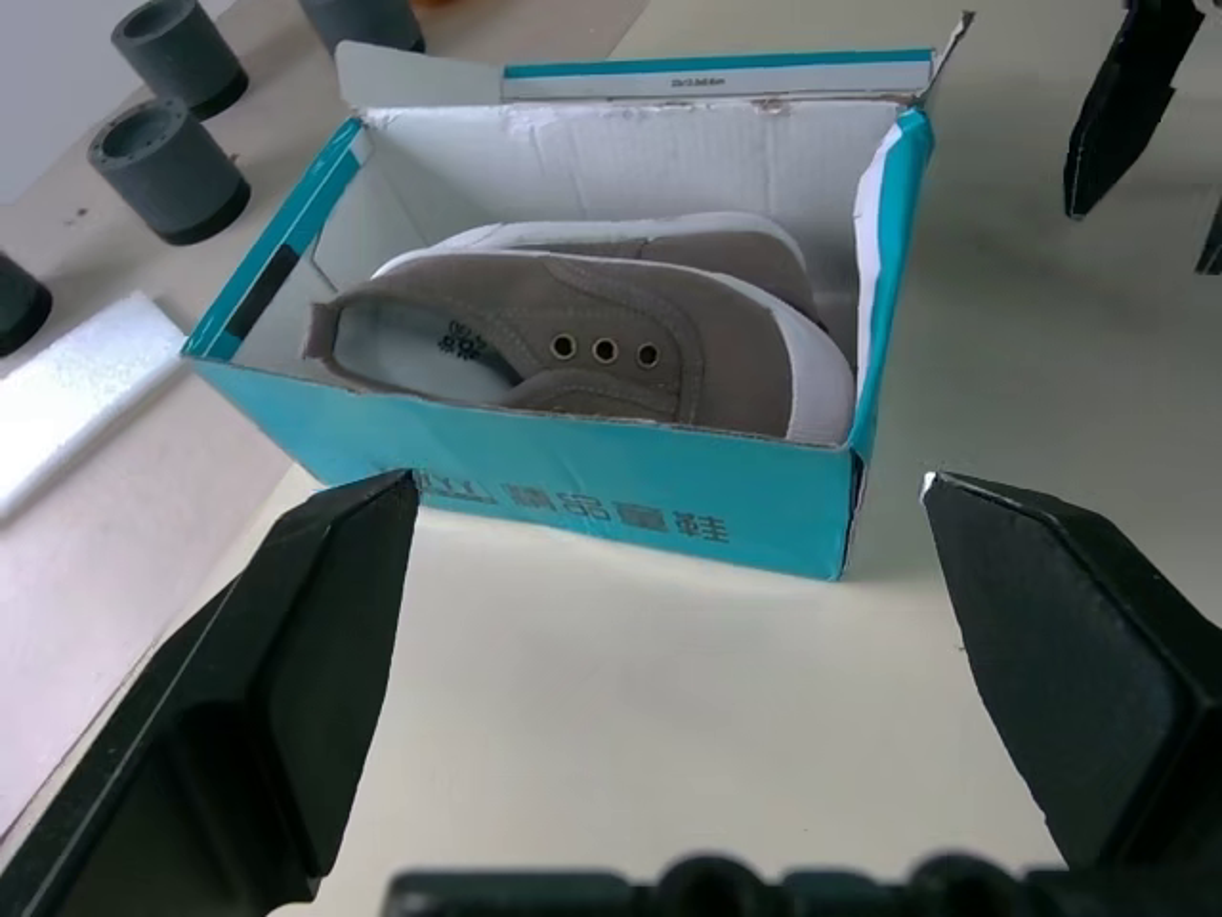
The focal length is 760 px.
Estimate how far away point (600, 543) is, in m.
0.276
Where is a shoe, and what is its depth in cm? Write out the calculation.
Pixel: (583, 335)
Edge pixels: (316, 306), (845, 365)
Apparent size = sqrt((845 - 316)**2 + (365 - 306)**2) = 532 px
True size ~ 16.4 cm
Distance from the camera = focal length * true size / apparent size = 760 * 16.4 / 532 = 23.4 cm
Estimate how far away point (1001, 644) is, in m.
0.085
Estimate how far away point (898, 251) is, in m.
0.204
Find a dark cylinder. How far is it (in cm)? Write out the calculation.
Pixel: (155, 153)
Edge pixels: (134, 207), (210, 135)
Apparent size = sqrt((210 - 134)**2 + (207 - 135)**2) = 105 px
True size ~ 6.1 cm
Distance from the camera = focal length * true size / apparent size = 760 * 6.1 / 105 = 44.2 cm
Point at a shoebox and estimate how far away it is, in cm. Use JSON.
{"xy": [812, 142], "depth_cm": 25.1}
